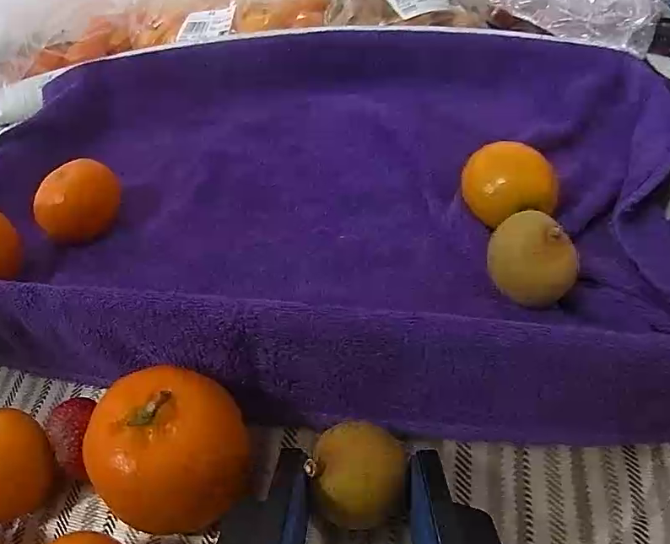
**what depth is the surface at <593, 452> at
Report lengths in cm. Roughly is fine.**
12 centimeters

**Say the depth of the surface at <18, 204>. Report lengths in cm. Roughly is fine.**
23 centimeters

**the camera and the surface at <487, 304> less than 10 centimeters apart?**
no

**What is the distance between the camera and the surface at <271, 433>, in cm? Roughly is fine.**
14 centimeters

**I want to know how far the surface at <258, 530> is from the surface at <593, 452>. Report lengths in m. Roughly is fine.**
0.09 meters

